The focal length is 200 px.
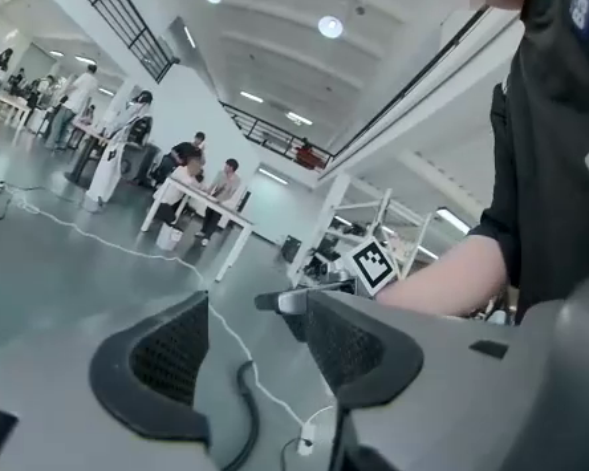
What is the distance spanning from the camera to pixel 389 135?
2263mm

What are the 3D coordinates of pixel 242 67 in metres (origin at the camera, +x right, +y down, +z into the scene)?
(-1.943, -6.962, 6.281)

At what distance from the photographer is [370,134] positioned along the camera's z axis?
2863mm

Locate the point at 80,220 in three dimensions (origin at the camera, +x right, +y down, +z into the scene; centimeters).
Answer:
(-197.9, -3.4, 124.2)

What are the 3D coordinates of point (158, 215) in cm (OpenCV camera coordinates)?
(-188.8, -22.1, 239.5)

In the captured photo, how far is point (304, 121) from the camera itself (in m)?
8.799

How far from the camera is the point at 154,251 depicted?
1.823m

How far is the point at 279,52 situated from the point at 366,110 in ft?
12.203

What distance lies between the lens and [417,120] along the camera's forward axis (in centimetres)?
170.6

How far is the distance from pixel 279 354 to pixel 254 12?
773.3 cm

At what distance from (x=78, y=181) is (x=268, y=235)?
17.605 ft

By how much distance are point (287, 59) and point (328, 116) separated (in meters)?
3.098

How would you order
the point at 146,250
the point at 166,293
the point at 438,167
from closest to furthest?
the point at 166,293 → the point at 146,250 → the point at 438,167

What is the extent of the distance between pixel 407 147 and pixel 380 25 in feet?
12.755

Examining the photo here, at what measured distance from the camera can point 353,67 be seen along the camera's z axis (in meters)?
4.678

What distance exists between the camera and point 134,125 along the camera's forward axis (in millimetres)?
1661

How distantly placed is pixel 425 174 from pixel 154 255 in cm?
362.9

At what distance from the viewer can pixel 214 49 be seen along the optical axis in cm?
524.8

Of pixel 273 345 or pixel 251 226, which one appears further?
pixel 251 226

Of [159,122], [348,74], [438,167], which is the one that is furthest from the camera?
[348,74]

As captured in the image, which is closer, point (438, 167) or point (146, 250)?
point (146, 250)

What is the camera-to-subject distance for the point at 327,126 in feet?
27.784

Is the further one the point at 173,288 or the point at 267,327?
the point at 267,327
